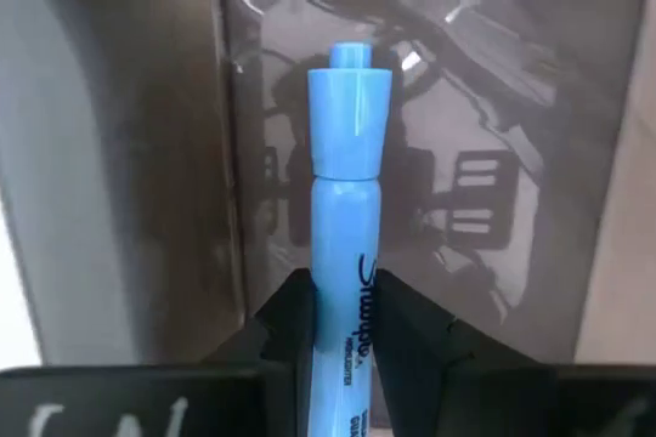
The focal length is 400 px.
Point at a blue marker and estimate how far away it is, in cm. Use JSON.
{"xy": [349, 86], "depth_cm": 8.1}
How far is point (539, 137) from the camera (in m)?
0.12
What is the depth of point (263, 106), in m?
0.12
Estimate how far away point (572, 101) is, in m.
0.12
